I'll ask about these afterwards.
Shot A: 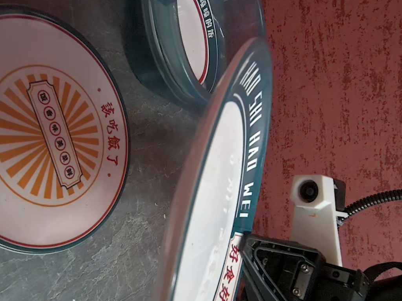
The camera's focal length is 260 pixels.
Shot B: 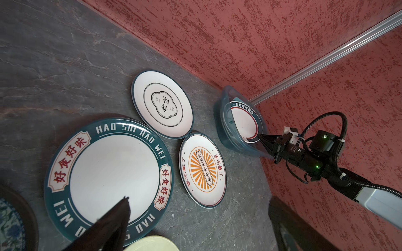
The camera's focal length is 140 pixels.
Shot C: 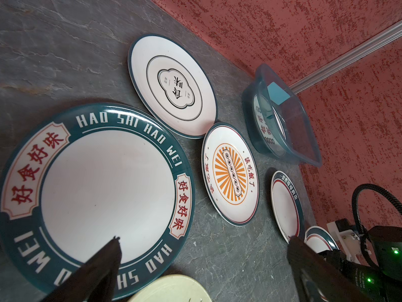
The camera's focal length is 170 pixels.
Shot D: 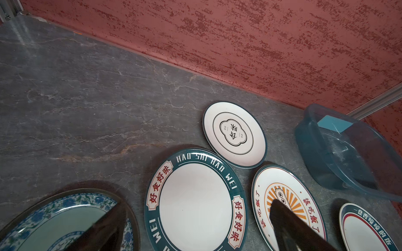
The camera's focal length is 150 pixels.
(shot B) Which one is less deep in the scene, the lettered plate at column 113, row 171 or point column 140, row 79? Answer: the lettered plate at column 113, row 171
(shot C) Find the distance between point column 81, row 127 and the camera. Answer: about 7.0 inches
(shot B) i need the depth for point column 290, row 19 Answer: about 18.4 inches
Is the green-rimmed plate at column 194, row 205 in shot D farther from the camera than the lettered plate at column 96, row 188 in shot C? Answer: yes
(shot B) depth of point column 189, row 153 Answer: about 14.3 inches
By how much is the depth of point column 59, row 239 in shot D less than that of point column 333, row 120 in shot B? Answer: 17.8 inches
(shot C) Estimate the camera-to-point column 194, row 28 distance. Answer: about 17.5 inches
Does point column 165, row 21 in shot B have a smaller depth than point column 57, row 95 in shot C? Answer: no
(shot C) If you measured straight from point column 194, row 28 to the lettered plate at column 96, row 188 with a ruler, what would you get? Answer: about 17.3 inches
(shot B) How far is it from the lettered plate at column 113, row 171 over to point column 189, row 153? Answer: about 7.0 inches
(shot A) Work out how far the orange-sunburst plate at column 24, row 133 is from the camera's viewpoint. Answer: about 7.5 inches
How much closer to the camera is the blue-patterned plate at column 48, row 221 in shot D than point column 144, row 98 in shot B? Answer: 5.9 inches
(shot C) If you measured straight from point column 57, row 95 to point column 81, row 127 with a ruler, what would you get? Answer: about 1.7 inches
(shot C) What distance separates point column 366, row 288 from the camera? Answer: about 11.1 inches
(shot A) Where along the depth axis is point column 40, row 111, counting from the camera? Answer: about 8.0 inches
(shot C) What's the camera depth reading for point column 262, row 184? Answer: about 16.7 inches
